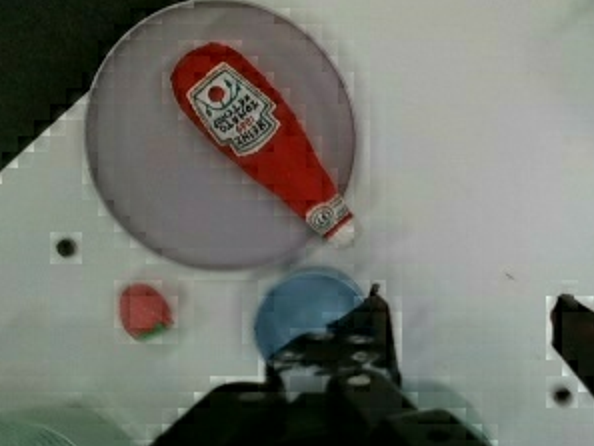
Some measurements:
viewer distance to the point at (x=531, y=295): 583 mm.
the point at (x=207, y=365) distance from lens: 601 mm.
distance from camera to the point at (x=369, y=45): 585 mm.
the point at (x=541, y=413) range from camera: 577 mm.
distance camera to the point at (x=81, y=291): 610 mm.
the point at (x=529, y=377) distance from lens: 581 mm.
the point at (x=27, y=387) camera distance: 611 mm.
